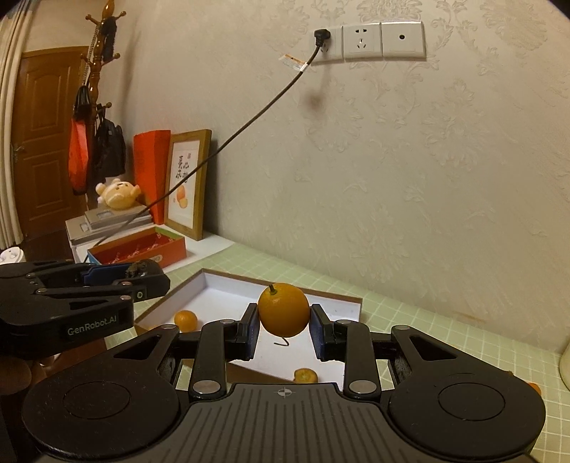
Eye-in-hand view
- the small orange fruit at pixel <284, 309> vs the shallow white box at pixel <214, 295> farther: The shallow white box.
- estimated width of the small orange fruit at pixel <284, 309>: 2.6 centimeters.
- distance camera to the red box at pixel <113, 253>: 65.1 centimeters.
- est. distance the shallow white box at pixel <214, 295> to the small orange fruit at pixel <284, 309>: 43.2 centimeters.
